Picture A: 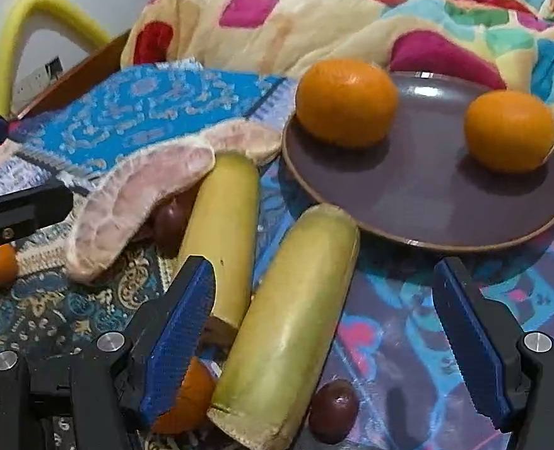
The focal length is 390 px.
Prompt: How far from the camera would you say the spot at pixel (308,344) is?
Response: 14.1 centimetres

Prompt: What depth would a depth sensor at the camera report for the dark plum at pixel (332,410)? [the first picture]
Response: 13.5 centimetres

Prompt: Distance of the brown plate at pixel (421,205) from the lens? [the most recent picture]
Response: 21.6 centimetres

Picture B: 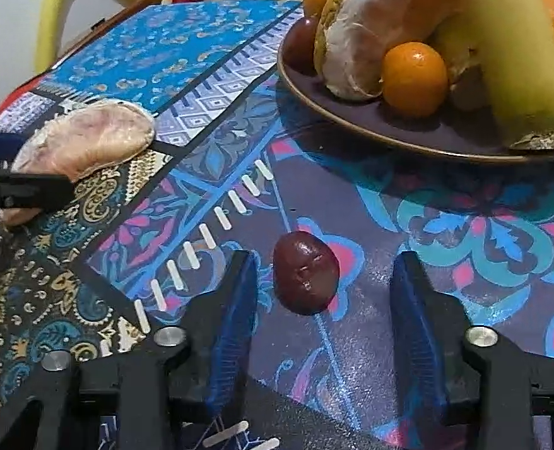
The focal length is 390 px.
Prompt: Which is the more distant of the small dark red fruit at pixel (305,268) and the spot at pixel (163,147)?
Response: the spot at pixel (163,147)

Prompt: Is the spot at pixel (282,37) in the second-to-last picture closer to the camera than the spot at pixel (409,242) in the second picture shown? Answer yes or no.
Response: no

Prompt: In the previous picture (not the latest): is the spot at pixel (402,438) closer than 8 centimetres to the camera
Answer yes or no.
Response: no

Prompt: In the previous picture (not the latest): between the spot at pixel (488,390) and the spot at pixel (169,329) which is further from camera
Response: the spot at pixel (169,329)

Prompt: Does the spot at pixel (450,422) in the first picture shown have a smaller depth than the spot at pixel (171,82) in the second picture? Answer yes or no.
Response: yes

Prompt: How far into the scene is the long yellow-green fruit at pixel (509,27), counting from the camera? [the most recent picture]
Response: 11.0 centimetres

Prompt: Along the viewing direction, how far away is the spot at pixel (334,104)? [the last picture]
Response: 16.9 centimetres

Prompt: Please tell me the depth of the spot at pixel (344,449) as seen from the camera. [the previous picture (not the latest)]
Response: 13.6 centimetres

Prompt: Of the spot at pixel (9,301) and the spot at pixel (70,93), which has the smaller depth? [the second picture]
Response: the spot at pixel (9,301)

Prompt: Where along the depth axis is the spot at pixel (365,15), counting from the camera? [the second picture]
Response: 14.9 centimetres

